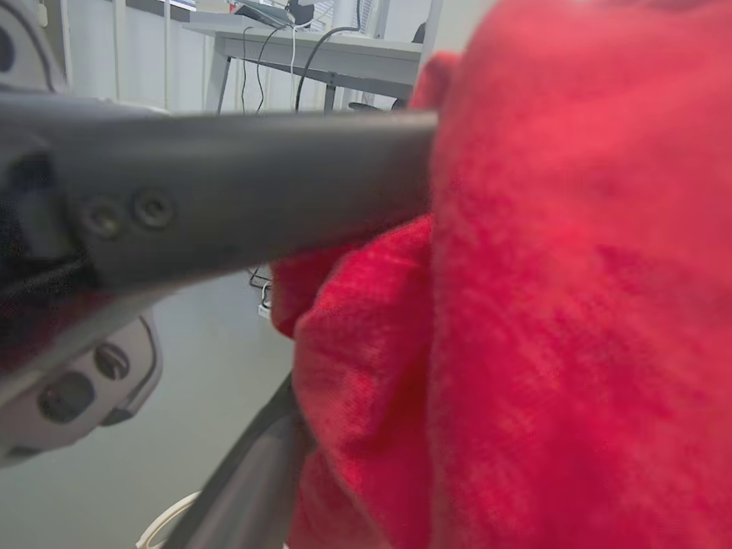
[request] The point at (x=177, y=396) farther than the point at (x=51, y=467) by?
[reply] About 185mm
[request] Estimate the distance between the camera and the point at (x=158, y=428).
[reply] About 714mm
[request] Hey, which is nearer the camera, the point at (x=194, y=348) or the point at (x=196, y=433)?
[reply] The point at (x=196, y=433)
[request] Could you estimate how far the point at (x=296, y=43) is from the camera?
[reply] About 986mm
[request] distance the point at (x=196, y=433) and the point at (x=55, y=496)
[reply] About 204mm
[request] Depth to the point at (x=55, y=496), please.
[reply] About 568mm
